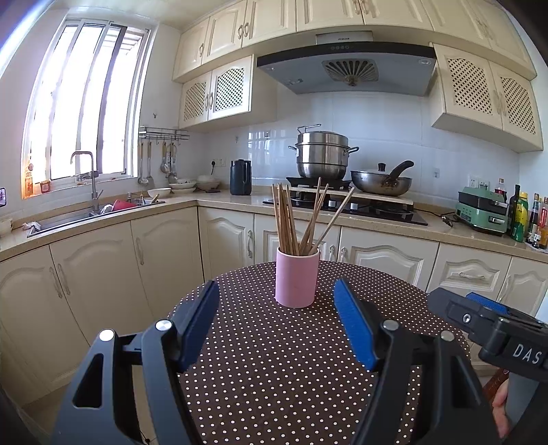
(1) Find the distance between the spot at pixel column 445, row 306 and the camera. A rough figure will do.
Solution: I'd estimate 4 in.
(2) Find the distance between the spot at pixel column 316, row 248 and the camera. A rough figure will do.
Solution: I'd estimate 16 in.
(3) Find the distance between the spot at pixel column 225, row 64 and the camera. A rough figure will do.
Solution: I'd estimate 45 in.
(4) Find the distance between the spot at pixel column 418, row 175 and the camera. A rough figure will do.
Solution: I'd estimate 41 in.
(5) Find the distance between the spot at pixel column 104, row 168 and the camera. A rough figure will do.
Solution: I'd estimate 43 in.
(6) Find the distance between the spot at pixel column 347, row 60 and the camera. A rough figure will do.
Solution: I'd estimate 30 in.
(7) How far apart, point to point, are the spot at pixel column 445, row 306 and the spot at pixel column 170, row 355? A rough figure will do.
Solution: 6 in
